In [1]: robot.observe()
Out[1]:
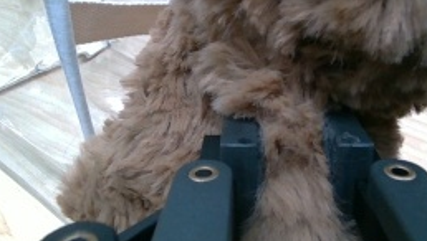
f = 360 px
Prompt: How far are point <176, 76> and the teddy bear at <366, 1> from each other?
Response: The distance is about 5.8 cm.

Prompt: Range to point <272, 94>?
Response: Roughly 8.6 cm from the viewpoint.

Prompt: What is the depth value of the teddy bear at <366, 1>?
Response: I'd say 6.7 cm.

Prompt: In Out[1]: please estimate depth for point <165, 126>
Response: Roughly 10.4 cm.

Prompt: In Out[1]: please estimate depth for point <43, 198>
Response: Roughly 29.6 cm.

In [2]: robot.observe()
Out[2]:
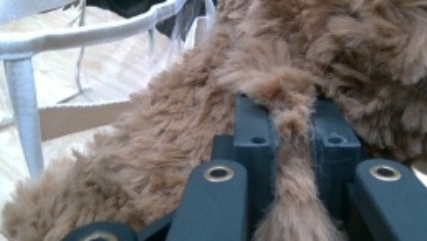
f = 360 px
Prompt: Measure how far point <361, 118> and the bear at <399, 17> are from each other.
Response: 2.7 cm

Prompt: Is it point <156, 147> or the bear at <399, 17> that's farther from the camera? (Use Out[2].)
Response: That's point <156, 147>.

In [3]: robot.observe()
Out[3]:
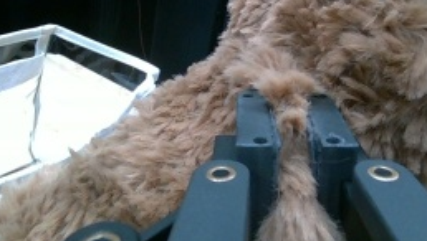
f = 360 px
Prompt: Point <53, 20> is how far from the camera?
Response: 151.9 cm from the camera.

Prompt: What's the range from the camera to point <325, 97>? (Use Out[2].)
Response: 9.1 cm, roughly.

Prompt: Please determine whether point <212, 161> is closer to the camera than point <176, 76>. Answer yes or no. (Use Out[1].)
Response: yes

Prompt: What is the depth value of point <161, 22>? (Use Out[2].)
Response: I'd estimate 24.5 cm.

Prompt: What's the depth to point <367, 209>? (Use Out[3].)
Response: Close to 6.1 cm.

